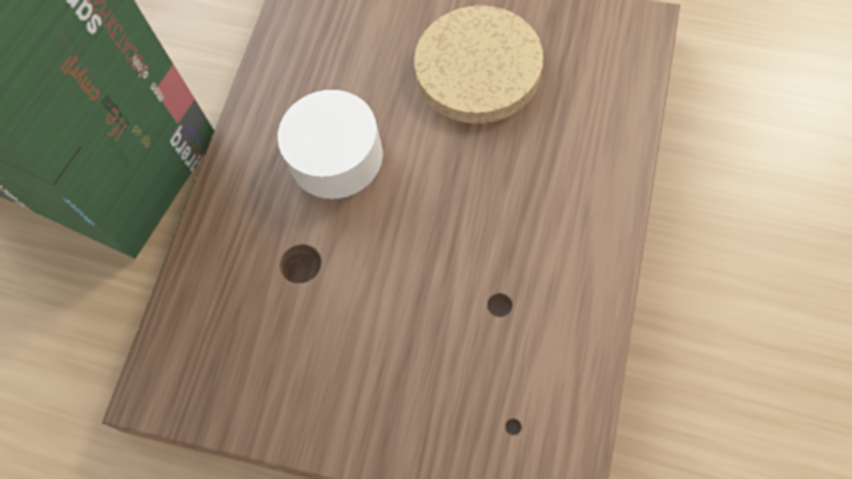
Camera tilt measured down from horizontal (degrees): 66
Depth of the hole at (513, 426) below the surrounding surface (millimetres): 6
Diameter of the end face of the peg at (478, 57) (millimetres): 43
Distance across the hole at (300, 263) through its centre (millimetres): 14
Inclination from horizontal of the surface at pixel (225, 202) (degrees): 0
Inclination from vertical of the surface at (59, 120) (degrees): 0
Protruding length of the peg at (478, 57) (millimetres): 7
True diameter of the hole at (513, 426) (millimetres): 5
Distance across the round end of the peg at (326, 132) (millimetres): 32
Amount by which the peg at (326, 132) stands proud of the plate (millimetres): 16
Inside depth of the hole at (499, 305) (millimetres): 6
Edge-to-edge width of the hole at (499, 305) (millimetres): 8
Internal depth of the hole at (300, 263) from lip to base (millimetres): 11
